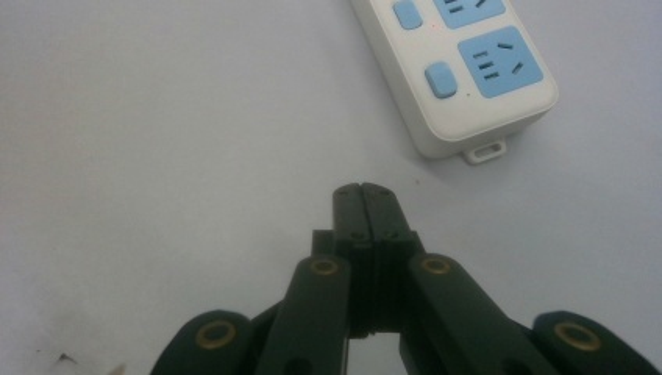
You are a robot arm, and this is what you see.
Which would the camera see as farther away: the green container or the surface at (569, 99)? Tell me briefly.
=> I can't find the green container in this picture.
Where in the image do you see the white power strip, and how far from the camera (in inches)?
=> (456, 71), 6.7 inches
